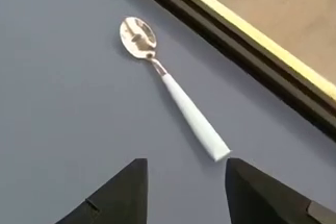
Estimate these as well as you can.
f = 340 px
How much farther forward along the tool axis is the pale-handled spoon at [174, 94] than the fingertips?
0.187 m

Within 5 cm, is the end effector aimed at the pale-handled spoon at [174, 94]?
Yes

